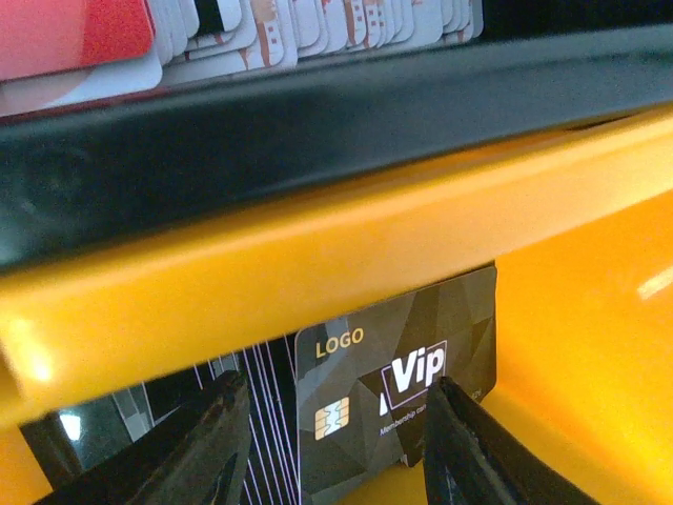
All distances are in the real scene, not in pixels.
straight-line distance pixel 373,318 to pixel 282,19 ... 0.076 m.
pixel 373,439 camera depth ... 0.124 m.
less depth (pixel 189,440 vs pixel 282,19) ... Pixel 189,440.
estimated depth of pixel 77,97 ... 0.076 m.
